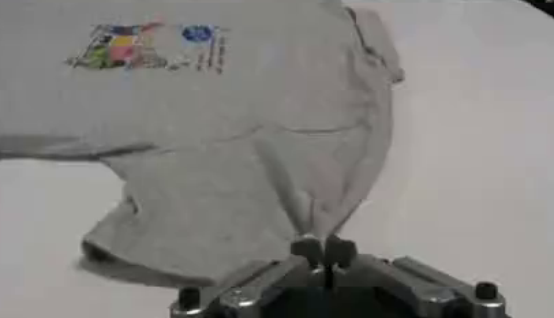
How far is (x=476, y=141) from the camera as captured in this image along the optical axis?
1.061 feet

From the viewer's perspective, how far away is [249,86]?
403 millimetres

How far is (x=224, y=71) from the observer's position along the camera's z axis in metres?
0.433

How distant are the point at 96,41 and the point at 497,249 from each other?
0.450m

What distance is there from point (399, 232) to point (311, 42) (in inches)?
11.90

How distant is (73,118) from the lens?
0.357 metres

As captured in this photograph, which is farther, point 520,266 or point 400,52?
point 400,52

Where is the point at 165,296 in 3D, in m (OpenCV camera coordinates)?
(-0.051, 0.063, 0.212)

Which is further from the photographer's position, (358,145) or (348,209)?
(358,145)

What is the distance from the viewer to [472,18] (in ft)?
1.898

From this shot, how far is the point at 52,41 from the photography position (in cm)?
50.4

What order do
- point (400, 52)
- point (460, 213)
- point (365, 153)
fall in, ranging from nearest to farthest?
1. point (460, 213)
2. point (365, 153)
3. point (400, 52)

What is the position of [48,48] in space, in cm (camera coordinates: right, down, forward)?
(-23.7, -11.5, 48.8)

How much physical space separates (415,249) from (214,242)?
10.5cm

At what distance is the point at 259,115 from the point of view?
35.7 centimetres

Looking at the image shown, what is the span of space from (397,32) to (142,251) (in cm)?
42.1

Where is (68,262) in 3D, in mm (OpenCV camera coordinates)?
(-102, 51, 232)

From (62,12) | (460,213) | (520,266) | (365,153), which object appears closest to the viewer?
(520,266)

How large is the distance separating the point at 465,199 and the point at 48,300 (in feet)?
0.748

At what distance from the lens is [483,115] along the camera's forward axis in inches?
14.01

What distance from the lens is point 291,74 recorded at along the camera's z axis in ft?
1.397

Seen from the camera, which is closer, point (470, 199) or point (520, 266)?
point (520, 266)

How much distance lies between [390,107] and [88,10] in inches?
17.35
